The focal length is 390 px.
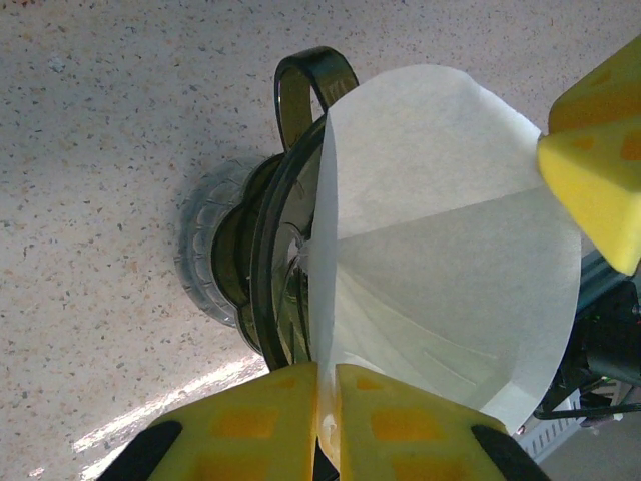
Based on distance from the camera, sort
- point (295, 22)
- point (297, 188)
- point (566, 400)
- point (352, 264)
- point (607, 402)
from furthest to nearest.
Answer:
point (607, 402)
point (566, 400)
point (295, 22)
point (352, 264)
point (297, 188)

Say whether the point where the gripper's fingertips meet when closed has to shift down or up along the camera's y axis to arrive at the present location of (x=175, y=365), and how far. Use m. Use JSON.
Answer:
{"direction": "down", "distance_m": 0.045}

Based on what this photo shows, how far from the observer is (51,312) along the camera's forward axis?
0.705 feet

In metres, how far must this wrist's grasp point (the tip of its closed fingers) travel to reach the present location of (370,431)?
0.03

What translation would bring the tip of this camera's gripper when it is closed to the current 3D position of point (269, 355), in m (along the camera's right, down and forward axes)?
(-0.014, -0.006, 0.002)

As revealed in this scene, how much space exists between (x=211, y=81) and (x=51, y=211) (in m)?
0.12

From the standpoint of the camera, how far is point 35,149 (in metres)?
0.21

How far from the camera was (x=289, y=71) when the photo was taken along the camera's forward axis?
0.11 metres

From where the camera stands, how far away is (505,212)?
135 mm

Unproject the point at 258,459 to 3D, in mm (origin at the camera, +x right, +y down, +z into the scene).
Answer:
(-9, 31, 55)

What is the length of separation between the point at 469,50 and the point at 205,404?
0.38 m

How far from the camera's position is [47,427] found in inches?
8.49

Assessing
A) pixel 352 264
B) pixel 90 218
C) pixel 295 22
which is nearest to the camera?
pixel 352 264

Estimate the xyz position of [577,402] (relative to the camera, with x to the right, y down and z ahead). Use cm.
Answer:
(28.5, 18.0, 42.7)

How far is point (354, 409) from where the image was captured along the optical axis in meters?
0.07

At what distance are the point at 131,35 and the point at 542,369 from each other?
0.27 m

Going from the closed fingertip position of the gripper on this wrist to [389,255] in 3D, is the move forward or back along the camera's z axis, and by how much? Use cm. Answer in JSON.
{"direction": "forward", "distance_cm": 6.2}

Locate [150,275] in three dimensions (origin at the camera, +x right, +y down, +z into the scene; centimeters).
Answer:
(-10.4, 2.1, 23.7)

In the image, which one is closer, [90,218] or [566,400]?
[90,218]

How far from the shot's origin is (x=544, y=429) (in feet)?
1.34

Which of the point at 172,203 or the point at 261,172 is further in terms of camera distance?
the point at 172,203

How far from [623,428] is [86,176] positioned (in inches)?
24.47

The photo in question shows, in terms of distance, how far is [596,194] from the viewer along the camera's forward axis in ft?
0.31

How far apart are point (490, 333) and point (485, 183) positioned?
5.6 cm

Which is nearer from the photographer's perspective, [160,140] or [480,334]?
[480,334]

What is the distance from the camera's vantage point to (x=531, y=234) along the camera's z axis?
0.13m

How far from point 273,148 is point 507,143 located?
0.18m
